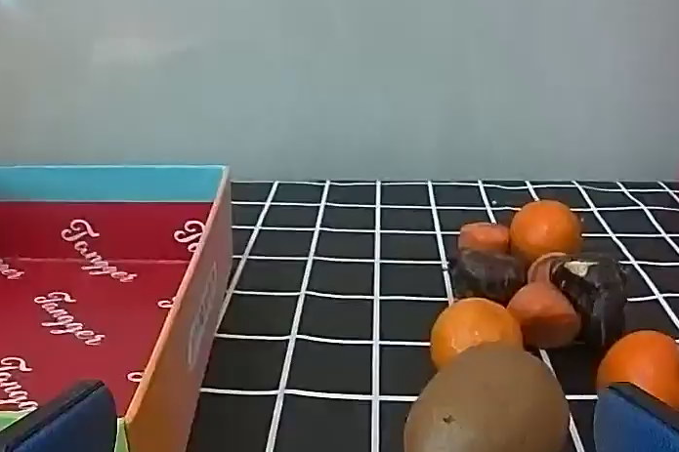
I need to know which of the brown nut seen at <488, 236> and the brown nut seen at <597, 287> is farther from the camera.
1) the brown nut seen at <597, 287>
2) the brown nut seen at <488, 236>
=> 2) the brown nut seen at <488, 236>
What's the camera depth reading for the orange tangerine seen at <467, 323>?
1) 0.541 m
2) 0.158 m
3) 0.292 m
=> 3) 0.292 m
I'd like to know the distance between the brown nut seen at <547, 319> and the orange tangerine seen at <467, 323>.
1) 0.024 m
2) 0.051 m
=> 2) 0.051 m
